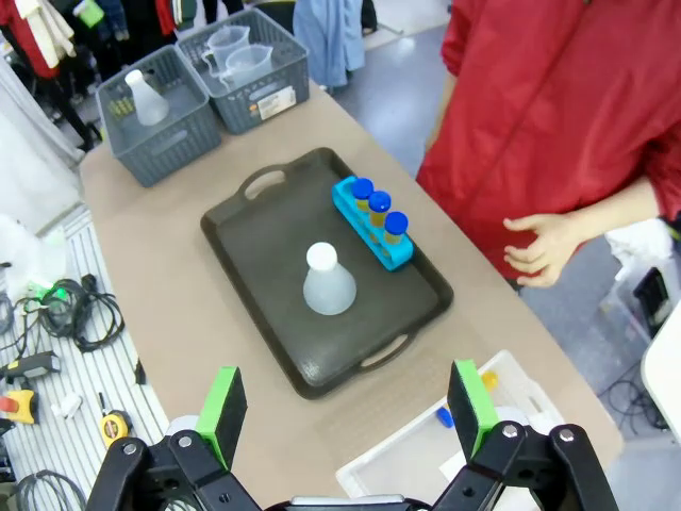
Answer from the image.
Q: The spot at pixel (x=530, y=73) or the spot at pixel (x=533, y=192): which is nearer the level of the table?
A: The spot at pixel (x=533, y=192)
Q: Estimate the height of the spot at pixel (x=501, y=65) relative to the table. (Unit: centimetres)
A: Around 24.5 centimeters
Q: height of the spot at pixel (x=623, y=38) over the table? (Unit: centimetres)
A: Around 38.5 centimeters
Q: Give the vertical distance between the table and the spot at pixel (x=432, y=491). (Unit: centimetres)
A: Around 0.0 centimeters
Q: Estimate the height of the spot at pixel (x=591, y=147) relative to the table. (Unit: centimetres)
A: Around 22.3 centimeters
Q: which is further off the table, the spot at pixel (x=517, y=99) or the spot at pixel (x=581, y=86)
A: The spot at pixel (x=581, y=86)
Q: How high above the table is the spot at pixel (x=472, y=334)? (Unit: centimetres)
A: Around 0.0 centimeters
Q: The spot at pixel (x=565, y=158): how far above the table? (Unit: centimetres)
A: Around 18.5 centimeters
